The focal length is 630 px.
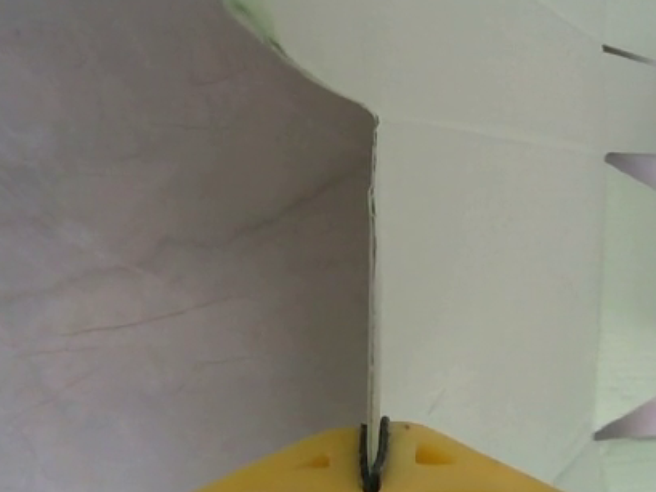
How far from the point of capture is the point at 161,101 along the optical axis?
0.154 m

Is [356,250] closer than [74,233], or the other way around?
[74,233]

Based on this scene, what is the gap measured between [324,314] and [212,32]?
8.0 centimetres

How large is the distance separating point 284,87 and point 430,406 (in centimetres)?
9.4

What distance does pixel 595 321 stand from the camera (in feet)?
0.717

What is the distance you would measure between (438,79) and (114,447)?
0.409ft

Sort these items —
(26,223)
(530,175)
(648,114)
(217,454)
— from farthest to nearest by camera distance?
(648,114)
(530,175)
(217,454)
(26,223)

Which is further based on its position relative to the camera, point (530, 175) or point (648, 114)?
point (648, 114)

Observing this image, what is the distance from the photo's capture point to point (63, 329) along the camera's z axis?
147mm

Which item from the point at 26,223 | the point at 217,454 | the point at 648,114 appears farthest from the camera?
the point at 648,114

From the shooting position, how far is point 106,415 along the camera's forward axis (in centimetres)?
15.2

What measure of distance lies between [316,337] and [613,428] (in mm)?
135

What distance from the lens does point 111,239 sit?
0.151m

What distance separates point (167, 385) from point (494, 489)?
106 mm

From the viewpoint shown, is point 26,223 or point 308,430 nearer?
point 26,223

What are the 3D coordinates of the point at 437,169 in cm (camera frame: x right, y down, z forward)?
(3.0, -2.1, 17.0)

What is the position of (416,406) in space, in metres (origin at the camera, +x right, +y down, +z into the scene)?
(0.023, 0.042, 0.166)

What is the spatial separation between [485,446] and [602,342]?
69 millimetres

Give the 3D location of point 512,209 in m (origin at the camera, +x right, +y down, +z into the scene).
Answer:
(0.056, -0.011, 0.189)

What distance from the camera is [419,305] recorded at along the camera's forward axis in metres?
0.167

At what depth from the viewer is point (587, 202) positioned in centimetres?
21.3

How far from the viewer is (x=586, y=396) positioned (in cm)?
21.8

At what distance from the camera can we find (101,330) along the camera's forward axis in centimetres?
15.1
